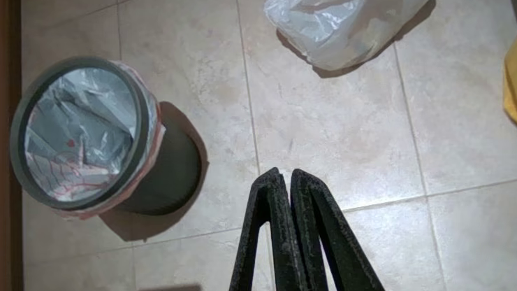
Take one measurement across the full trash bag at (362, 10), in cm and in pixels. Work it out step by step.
True size ≈ 28.0 cm
Endpoints: (263, 10), (419, 10)
Size in the image = 419 − 263 = 156 px
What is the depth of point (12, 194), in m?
1.09
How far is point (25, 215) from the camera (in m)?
1.10
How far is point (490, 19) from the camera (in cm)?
80.4
